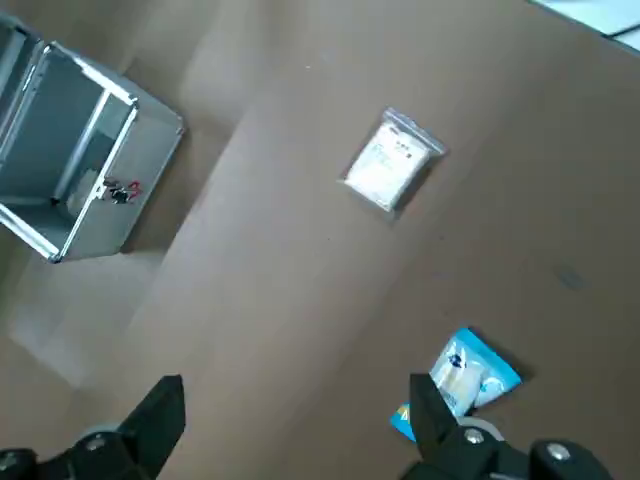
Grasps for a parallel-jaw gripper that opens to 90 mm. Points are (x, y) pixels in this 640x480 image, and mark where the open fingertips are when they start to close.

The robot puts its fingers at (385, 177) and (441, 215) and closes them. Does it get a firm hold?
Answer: No

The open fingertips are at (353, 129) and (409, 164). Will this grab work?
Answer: No

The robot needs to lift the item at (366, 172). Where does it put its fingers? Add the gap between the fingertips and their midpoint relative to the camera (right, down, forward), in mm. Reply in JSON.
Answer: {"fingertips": [[362, 145], [417, 182]], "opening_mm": 90, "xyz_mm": [92, -105, 522]}

